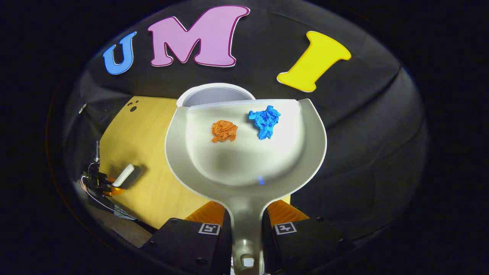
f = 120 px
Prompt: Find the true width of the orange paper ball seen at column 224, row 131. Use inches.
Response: Approx. 1.4in

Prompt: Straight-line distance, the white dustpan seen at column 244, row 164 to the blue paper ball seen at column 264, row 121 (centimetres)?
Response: Approx. 7.3cm

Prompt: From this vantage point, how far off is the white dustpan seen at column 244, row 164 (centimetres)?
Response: Approx. 16.3cm

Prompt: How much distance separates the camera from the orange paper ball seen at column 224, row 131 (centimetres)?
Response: Approx. 17.5cm

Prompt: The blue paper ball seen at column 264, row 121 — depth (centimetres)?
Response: Approx. 16.9cm

